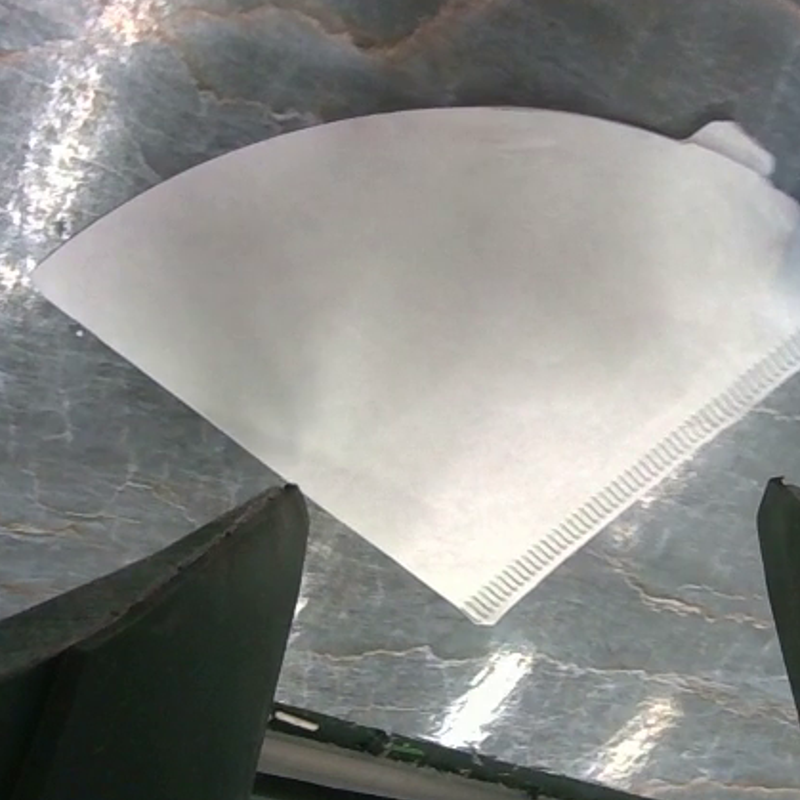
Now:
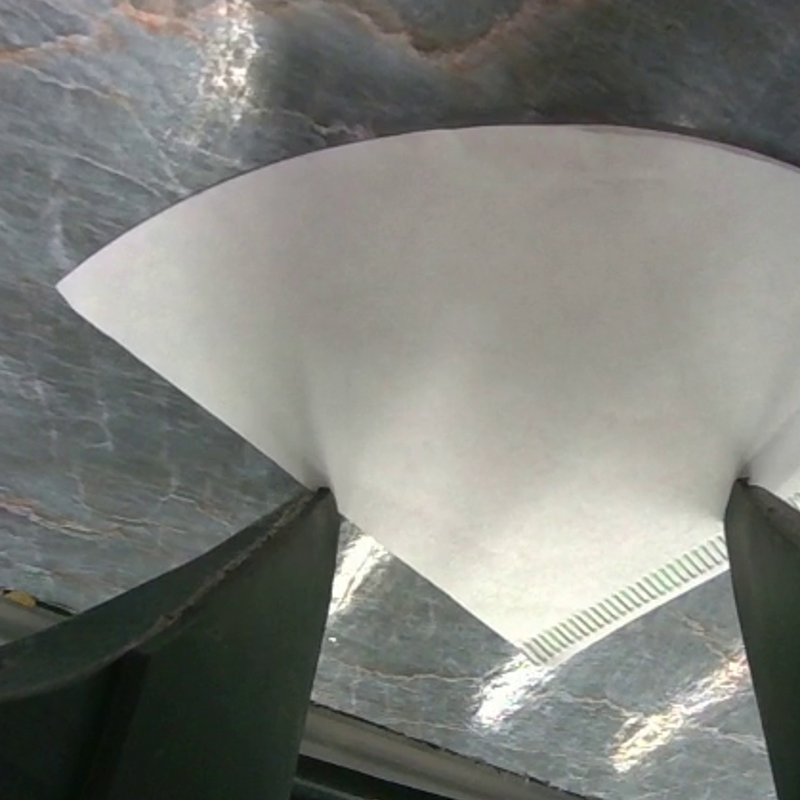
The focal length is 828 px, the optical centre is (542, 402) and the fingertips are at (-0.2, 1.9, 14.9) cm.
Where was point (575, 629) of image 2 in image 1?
[510, 580]
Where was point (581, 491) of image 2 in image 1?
[508, 438]
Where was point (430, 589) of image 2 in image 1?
[377, 555]
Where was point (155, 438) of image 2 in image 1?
[115, 423]
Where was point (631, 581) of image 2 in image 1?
[556, 523]
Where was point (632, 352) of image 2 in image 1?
[543, 301]
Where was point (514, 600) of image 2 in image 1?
[455, 557]
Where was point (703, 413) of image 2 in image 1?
[604, 353]
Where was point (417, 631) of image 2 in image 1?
[365, 602]
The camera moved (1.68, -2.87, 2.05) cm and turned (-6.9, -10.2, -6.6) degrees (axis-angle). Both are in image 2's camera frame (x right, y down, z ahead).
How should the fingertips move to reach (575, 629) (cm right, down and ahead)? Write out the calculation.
In image 1: (510, 580)
Lens distortion: small
Corrected for the turn = (510, 580) rotated by (6.9, 10.2, 6.6) degrees = (643, 482)
Shift in y = 482 - 629 = -147 px
Pixels from centre = 482 - 402 = 80 px
Depth = (focal length * move down - pixels from centre * move ahead) / shift = (828 * (-2.87) - 80 * 2.05) / (-147) = (-2376.36 - 164) / (-147) = -2540.36 / (-147) = 17.3 cm
Right of the camera = (x - centre x) * depth / focal length = (575 - 542) * 17.3 / 828 = 0.7 cm
Down from the camera = (y - centre y) * depth / focal length = (629 - 402) * 17.3 / 828 = 4.7 cm
Offset = (right, down, depth) - fingertips = (0.7, 4.7, 17.3) - (-0.2, 1.9, 14.9) = (0.9, 2.8, 2.4) cm
Would closing now pinch that exact spot? no
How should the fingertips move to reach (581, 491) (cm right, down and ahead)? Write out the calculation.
In image 1: (508, 438)
Lens distortion: small
Corrected for the turn = (508, 438) rotated by (6.9, 10.2, 6.6) degrees = (658, 342)
Shift in y = 342 - 491 = -149 px
Pixels from centre = 342 - 402 = -60 px
Depth = (focal length * move down - pixels from centre * move ahead) / shift = (828 * (-2.87) - (-60) * 2.05) / (-149) = (-2376.36 - (-123)) / (-149) = -2253.36 / (-149) = 15.1 cm
Right of the camera = (x - centre x) * depth / focal length = (581 - 542) * 15.1 / 828 = 0.7 cm
Down from the camera = (y - centre y) * depth / focal length = (491 - 402) * 15.1 / 828 = 1.6 cm
Offset = (right, down, depth) - fingertips = (0.7, 1.6, 15.1) - (-0.2, 1.9, 14.9) = (0.9, -0.3, 0.2) cm
Would closing now pinch that exact spot? yes
